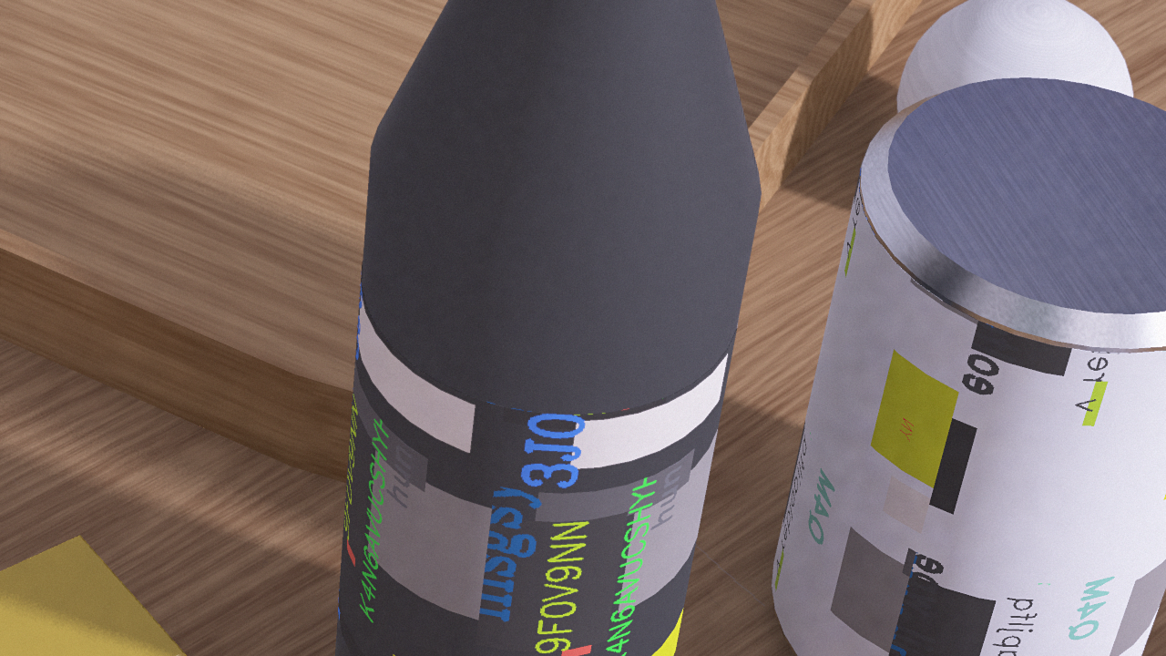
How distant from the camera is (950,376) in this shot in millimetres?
458

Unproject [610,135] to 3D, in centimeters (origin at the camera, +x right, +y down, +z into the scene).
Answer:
(0.4, -2.7, 38.2)

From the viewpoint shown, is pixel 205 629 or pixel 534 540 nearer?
pixel 534 540

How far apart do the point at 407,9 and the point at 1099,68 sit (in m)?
0.175

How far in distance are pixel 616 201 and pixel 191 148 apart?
259 millimetres

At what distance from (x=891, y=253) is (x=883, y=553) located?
6.2 centimetres

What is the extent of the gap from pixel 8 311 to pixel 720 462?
0.153 m

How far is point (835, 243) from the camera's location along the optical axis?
24.80 inches

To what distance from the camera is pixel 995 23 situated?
0.612 metres

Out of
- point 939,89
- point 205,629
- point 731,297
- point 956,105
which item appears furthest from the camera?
point 939,89

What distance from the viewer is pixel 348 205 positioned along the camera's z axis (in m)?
0.616

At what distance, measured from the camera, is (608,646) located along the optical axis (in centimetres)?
44.5

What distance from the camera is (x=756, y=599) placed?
1.774 ft

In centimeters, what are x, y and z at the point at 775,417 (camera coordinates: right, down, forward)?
(4.1, 1.9, 58.2)

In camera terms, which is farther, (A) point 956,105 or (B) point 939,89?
(B) point 939,89

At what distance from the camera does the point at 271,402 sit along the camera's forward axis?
21.51 inches

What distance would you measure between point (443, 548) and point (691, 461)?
4.2 cm

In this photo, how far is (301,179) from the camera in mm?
622

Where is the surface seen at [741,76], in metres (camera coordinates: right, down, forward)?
(0.039, -0.062, 0.671)

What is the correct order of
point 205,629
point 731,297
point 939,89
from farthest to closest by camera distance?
point 939,89, point 205,629, point 731,297

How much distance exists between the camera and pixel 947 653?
1.627 feet

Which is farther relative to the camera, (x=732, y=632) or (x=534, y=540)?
(x=732, y=632)

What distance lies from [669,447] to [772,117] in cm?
21.4
